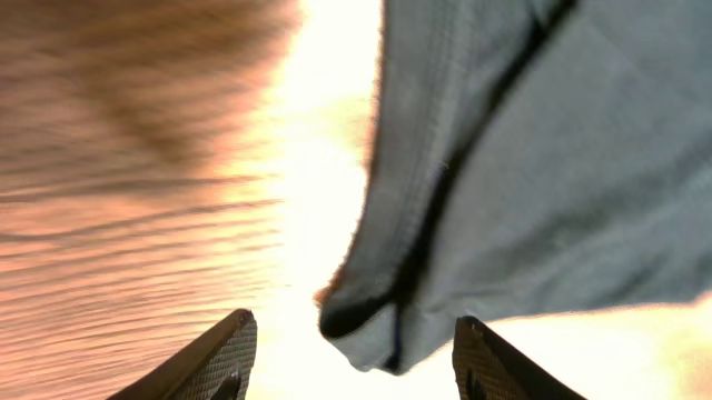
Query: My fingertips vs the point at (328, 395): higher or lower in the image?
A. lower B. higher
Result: B.
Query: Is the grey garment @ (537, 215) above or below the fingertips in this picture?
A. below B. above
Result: B.
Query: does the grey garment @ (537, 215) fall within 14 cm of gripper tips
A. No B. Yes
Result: B.
